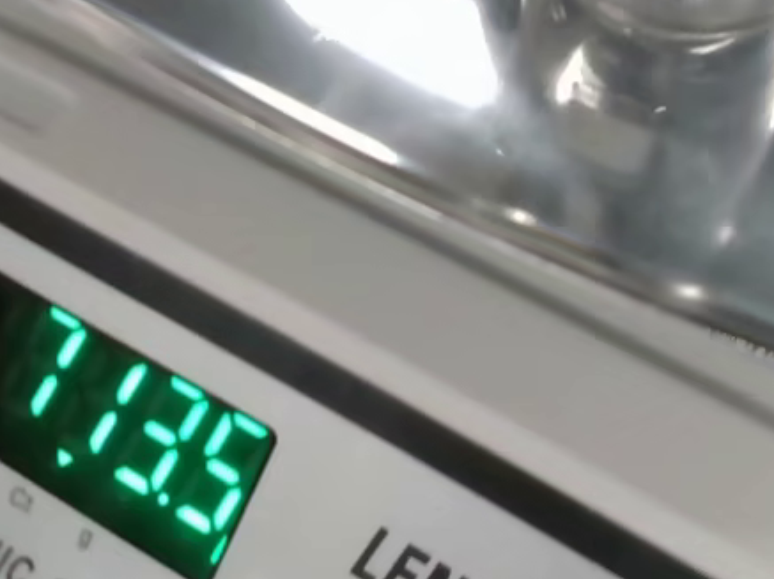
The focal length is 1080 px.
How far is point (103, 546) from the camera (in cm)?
16.4
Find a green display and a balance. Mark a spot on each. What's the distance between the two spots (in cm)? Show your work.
Green display: pixel (110, 429), depth ≈ 16.6 cm
Balance: pixel (317, 323), depth ≈ 16.0 cm
Gap in the image plane ≈ 3.6 cm
Depth gap = 16.6 - 16.0 = 0.6 cm
Straight-line distance = √(gap in the image plane² + depth gap²) = √(3.6² + 0.6²) = 3.6 cm
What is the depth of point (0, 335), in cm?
17.1
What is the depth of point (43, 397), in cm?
16.9
